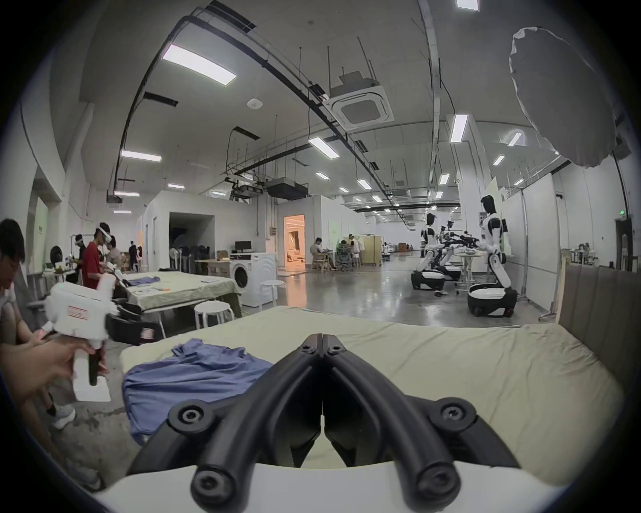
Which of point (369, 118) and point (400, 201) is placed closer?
point (369, 118)

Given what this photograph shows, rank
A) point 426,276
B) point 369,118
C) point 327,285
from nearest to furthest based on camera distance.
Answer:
1. point 369,118
2. point 426,276
3. point 327,285

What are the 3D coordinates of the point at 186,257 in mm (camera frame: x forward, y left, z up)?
(5752, 4792, -35)

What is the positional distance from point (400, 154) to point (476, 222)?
4.374m

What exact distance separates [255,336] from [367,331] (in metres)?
0.566

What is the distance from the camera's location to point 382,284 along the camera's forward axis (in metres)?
4.541

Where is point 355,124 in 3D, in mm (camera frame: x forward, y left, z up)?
(3078, -691, 2578)

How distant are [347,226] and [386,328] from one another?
7415 millimetres

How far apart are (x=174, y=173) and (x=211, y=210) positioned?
3.516m

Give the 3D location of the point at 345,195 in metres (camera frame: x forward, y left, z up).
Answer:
(8.683, -1.182, 2.921)

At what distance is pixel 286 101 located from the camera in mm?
4327

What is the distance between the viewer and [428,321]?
202.2cm

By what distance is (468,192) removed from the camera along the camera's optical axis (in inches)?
179.21

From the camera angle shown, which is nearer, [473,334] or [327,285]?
[473,334]

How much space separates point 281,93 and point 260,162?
2330 mm

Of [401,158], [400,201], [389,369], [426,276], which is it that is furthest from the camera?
[400,201]

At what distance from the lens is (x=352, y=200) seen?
28.324 feet

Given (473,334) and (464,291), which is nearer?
(473,334)

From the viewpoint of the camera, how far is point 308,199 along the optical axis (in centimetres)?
783.5

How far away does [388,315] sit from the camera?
2.430 metres

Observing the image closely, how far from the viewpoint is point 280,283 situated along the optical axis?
2.543m

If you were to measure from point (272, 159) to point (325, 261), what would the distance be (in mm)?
4023

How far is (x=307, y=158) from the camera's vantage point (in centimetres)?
792.1
